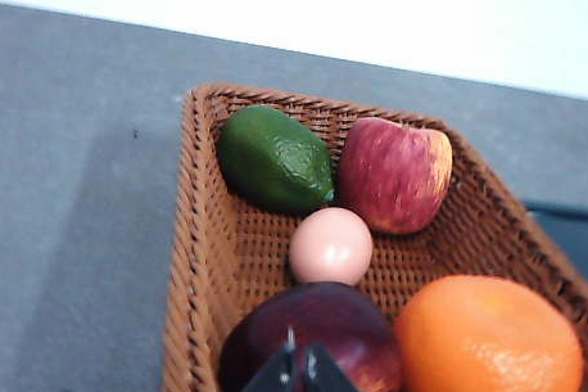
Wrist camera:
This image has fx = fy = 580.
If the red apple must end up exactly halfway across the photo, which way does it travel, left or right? left
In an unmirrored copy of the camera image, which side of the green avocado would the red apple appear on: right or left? right
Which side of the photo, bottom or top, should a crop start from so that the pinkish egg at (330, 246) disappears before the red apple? bottom
